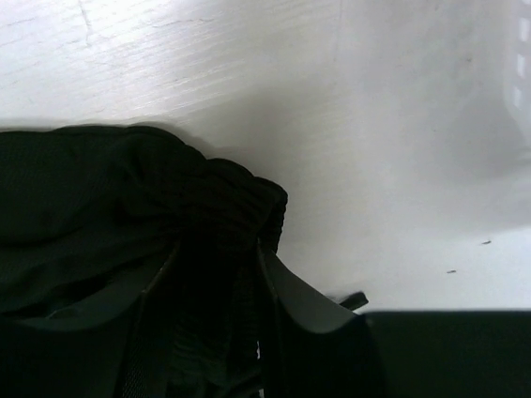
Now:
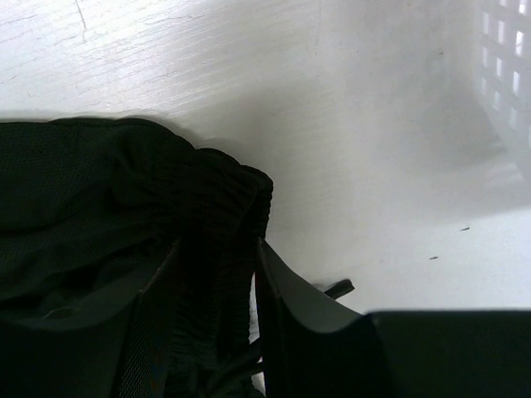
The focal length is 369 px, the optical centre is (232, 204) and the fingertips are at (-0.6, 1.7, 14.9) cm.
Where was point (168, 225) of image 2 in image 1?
[176, 237]
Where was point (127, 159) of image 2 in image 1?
[135, 170]
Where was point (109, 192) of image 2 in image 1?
[117, 202]
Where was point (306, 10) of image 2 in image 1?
[325, 14]
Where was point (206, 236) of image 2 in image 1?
[216, 249]
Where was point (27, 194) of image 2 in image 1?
[29, 205]
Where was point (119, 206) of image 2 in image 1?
[128, 217]
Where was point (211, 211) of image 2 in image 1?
[221, 224]
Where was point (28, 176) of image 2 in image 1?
[30, 187]
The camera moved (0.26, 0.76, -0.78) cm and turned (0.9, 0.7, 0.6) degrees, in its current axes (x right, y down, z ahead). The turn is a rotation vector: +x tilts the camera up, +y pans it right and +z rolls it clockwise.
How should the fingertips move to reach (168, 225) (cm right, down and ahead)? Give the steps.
In image 1: (176, 237)
Lens distortion: small
Without the rotation = (176, 237) rotated by (-0.9, -0.7, -0.6) degrees = (172, 244)
Shift in y = 244 - 225 = 19 px
Pixels from centre = 244 - 204 = 40 px
Depth = (focal length * move down - pixels from centre * move ahead) / shift = (369 * 0.76 - 40 * (-0.78)) / 19 = (280.44 - (-31.2)) / 19 = 311.64 / 19 = 16.4 cm
Right of the camera = (x - centre x) * depth / focal length = (168 - 232) * 16.4 / 369 = -2.8 cm
Down from the camera = (y - centre y) * depth / focal length = (225 - 204) * 16.4 / 369 = 0.9 cm
Offset = (right, down, depth) - fingertips = (-2.8, 0.9, 16.4) - (-0.6, 1.7, 14.9) = (-2.2, -0.8, 1.5) cm
Between the fingers? maybe
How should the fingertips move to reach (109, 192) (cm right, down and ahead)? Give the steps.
In image 1: (117, 202)
Lens distortion: small
Without the rotation = (117, 202) rotated by (-0.9, -0.7, -0.6) degrees = (112, 209)
Shift in y = 209 - 192 = 17 px
Pixels from centre = 209 - 204 = 5 px
Depth = (focal length * move down - pixels from centre * move ahead) / shift = (369 * 0.76 - 5 * (-0.78)) / 17 = (280.44 - (-3.9)) / 17 = 284.34 / 17 = 16.7 cm
Right of the camera = (x - centre x) * depth / focal length = (109 - 232) * 16.7 / 369 = -5.6 cm
Down from the camera = (y - centre y) * depth / focal length = (192 - 204) * 16.7 / 369 = -0.5 cm
Offset = (right, down, depth) - fingertips = (-5.6, -0.5, 16.7) - (-0.6, 1.7, 14.9) = (-5.0, -2.2, 1.8) cm
Between the fingers? no
